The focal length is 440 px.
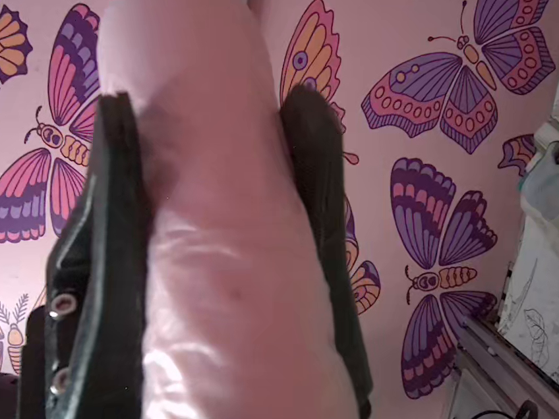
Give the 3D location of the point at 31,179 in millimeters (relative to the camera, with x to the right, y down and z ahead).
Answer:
(-335, -37, 606)

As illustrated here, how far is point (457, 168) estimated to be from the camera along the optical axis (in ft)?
1.959

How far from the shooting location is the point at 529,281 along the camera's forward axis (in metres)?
0.500

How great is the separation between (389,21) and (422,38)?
4.6cm

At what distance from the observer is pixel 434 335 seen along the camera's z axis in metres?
0.631

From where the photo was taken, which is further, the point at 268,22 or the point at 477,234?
the point at 477,234

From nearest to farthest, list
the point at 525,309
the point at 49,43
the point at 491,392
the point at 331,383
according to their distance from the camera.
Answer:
the point at 331,383, the point at 525,309, the point at 491,392, the point at 49,43

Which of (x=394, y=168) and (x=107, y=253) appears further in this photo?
(x=394, y=168)

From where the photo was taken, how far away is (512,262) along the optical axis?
22.21 inches

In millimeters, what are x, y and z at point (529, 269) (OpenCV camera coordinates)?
(286, 65, 503)

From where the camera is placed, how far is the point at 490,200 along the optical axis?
60.3cm

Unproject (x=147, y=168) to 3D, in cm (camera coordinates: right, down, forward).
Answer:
(-2.9, -0.8, 10.0)

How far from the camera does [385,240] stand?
2.002ft

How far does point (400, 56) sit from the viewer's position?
0.578 metres

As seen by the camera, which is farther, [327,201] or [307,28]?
[307,28]

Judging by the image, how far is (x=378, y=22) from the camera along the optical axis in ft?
1.879

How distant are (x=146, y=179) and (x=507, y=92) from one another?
60.0cm

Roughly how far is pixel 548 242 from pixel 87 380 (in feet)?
1.658

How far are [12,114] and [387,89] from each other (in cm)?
49.6

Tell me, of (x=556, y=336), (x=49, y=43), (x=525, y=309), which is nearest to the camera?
(x=556, y=336)

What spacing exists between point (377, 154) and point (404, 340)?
0.251 metres

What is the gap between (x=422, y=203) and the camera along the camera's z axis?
23.73 inches

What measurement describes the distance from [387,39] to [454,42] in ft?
0.284
